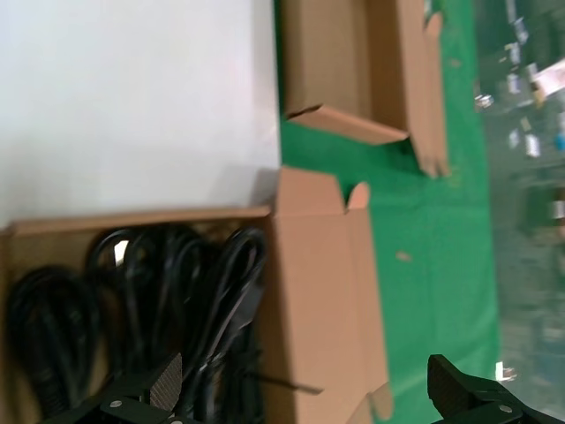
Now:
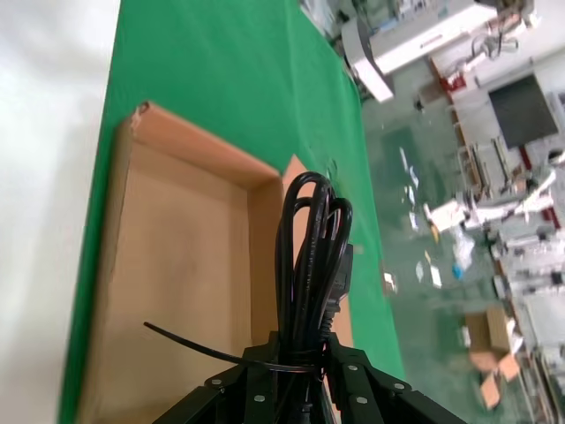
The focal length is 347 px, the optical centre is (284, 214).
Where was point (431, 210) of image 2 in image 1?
[538, 71]
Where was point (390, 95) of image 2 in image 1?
out of view
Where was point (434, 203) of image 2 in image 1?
[545, 62]
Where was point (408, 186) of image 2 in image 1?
[512, 43]
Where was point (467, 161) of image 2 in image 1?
out of view
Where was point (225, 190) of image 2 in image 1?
out of view
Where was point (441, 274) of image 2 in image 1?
[540, 145]
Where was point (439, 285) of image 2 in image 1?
[535, 156]
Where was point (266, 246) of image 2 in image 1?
[382, 34]
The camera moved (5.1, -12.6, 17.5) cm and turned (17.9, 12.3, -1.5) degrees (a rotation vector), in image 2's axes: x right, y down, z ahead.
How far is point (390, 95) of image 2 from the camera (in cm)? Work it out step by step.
Match in image 1: out of view, so can't triangulate
Estimated depth ≈ 306.9 cm
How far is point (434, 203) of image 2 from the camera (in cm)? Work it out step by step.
Match in image 1: (545, 62)
Lens distortion: small
Corrected for the turn = (545, 62) rotated by (-17.9, -12.3, 1.5) degrees = (431, 194)
Parallax in y = 194 - 203 = -9 px, too small to triangulate
Estimated depth ≈ 417.7 cm
